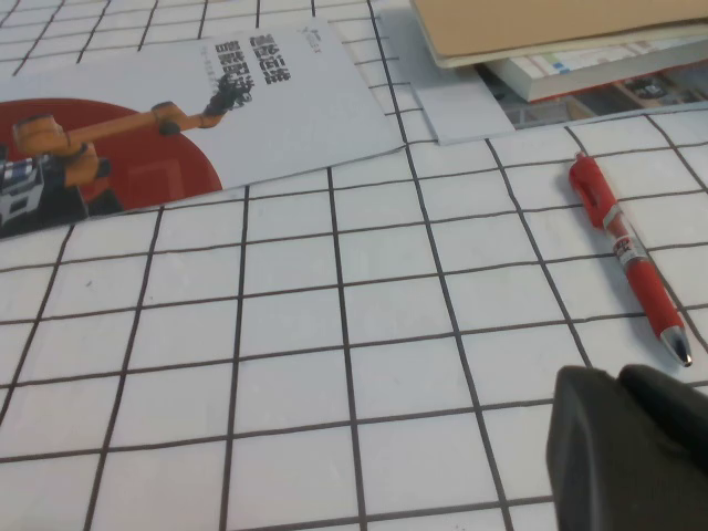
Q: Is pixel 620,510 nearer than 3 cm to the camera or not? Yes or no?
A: No.
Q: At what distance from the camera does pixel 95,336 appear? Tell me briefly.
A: I'd estimate 31.4 cm.
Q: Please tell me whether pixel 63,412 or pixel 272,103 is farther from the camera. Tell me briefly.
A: The more distant is pixel 272,103.
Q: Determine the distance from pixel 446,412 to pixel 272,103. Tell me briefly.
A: I get 28.3 cm.
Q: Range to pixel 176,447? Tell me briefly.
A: Depth: 26.4 cm.
